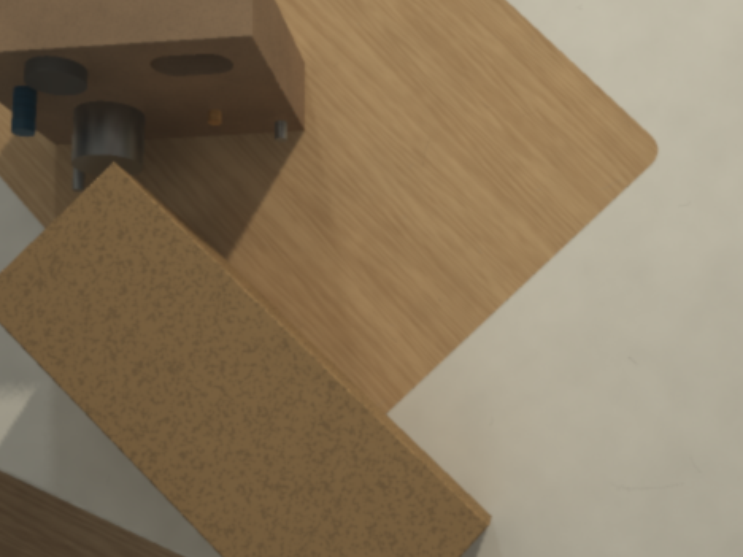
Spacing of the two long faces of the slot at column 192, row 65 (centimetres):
2.3
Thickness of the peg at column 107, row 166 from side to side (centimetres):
3.8
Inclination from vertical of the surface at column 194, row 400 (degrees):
90
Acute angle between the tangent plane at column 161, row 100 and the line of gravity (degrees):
0
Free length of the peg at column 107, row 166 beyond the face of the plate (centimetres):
3.1
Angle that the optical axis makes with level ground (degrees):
75
